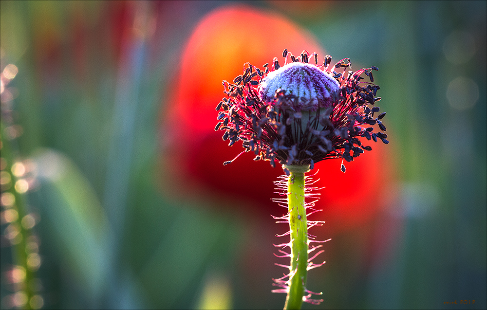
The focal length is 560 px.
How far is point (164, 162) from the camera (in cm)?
18.2
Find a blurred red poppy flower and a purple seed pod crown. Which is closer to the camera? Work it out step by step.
Blurred red poppy flower: at (208, 145), depth: about 16.0 cm
Purple seed pod crown: at (301, 110), depth: about 8.0 cm
Compare the depths: 8.0 < 16.0
Closer: purple seed pod crown
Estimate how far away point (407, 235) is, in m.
0.144
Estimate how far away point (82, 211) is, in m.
0.125
